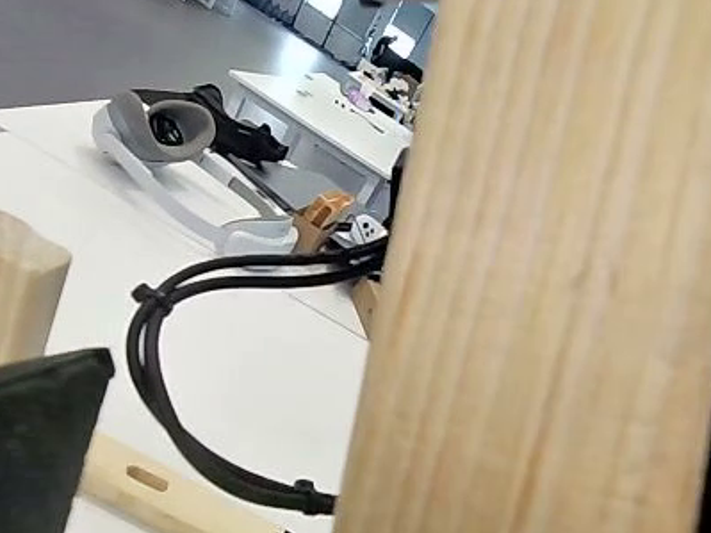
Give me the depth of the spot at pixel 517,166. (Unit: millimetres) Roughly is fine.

72

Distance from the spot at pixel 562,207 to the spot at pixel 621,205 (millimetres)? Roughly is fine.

7

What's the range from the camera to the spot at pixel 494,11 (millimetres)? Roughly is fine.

75

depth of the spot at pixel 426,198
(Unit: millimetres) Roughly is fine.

74

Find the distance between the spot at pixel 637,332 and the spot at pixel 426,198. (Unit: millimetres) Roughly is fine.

30

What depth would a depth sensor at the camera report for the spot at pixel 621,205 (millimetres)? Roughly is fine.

69

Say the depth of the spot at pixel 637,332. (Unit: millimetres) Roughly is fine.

66

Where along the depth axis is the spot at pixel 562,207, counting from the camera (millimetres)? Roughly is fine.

70

